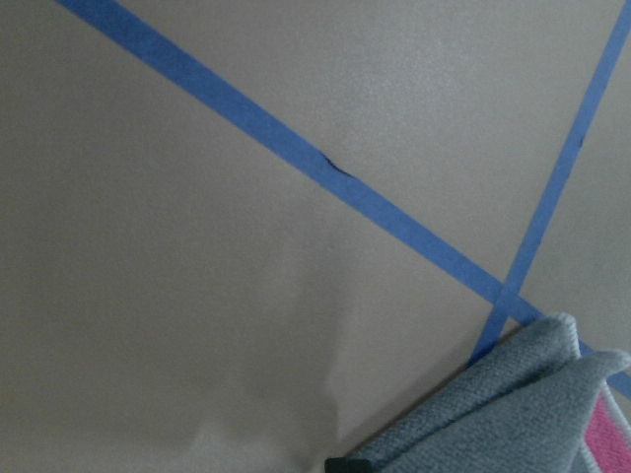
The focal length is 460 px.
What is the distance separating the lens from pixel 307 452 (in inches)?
6.48

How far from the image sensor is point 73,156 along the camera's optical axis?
130 millimetres

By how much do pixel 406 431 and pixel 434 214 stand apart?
84 millimetres

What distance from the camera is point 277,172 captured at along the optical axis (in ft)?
0.506

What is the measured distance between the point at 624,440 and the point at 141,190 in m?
0.234

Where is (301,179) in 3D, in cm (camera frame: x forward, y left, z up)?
(15.8, 0.5, 2.0)

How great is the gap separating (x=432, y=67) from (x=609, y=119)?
0.107 m

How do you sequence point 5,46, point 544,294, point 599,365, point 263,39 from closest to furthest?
point 5,46
point 263,39
point 599,365
point 544,294

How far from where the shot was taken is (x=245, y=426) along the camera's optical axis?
0.508 ft

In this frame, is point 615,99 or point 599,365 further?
point 615,99

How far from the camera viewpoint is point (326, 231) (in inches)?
6.42

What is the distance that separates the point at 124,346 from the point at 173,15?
101 mm

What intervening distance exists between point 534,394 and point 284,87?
0.150 metres

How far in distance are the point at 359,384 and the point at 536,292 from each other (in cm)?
9.6

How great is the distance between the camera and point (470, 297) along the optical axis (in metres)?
0.191

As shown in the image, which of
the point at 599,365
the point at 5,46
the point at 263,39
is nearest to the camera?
the point at 5,46

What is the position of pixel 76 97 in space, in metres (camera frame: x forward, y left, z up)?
(0.129, 0.068, 0.040)

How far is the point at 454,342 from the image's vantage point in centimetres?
18.9

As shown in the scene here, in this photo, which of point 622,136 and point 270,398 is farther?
point 622,136

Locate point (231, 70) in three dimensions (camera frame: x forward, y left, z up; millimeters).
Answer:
(146, 27, 54)

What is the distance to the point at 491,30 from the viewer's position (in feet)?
0.616

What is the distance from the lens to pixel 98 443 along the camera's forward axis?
0.137 metres

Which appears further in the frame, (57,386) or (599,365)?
(599,365)
